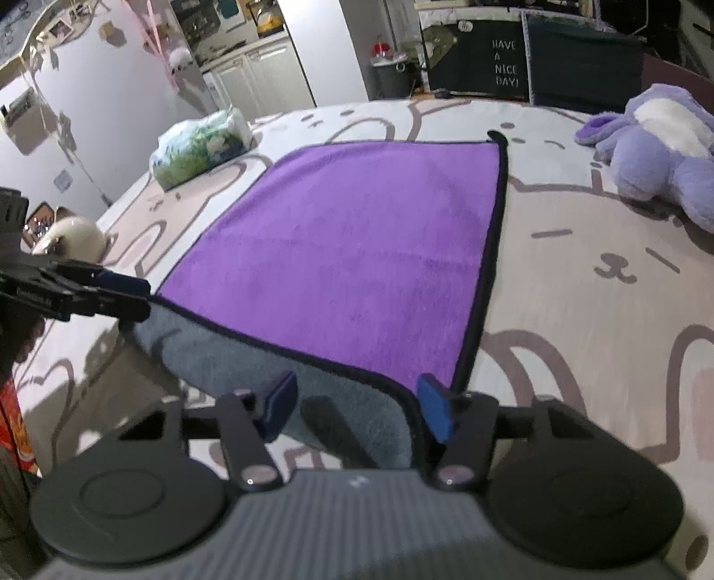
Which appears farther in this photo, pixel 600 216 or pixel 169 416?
pixel 600 216

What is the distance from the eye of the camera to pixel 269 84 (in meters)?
2.109

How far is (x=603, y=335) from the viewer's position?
163mm

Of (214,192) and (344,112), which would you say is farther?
(344,112)

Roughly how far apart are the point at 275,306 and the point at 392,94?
2165 mm

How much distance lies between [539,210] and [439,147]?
0.147m

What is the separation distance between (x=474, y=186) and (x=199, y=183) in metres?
0.424

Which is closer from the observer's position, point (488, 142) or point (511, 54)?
point (488, 142)

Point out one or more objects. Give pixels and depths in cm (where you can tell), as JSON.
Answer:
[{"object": "plastic-wrapped pack", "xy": [201, 147], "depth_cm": 46.0}, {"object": "grey underside", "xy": [250, 357], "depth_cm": 20.3}, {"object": "purple plush toy", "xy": [661, 152]}]

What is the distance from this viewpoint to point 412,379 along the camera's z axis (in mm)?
180

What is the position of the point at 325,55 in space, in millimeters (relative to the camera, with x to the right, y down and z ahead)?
(-214, -1623, 1738)

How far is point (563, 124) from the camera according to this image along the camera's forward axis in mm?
330

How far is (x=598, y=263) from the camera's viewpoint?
0.639 ft

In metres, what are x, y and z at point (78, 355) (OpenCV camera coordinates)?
(-0.334, 0.064, 0.289)

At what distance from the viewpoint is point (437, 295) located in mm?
212

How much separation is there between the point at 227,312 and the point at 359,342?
0.388 ft

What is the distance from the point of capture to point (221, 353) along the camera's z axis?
0.210 m

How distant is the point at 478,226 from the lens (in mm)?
242
